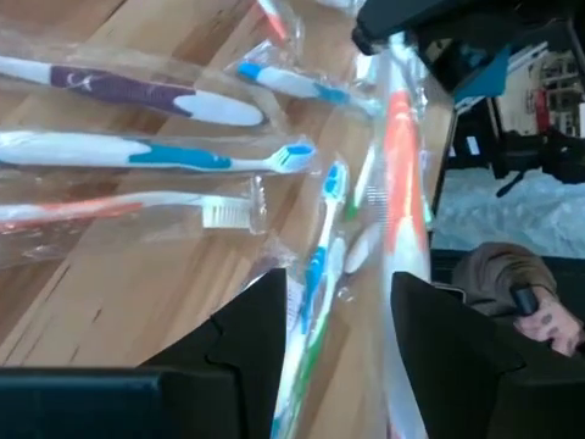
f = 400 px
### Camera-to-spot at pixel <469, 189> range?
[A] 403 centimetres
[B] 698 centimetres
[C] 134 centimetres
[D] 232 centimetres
D

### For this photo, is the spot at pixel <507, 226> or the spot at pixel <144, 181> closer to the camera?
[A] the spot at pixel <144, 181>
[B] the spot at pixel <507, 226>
A

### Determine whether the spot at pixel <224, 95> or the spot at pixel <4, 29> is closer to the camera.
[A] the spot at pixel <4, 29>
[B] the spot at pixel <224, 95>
A

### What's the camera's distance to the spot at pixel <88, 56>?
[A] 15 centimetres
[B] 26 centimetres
A

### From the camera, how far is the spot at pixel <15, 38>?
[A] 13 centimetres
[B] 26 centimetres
A

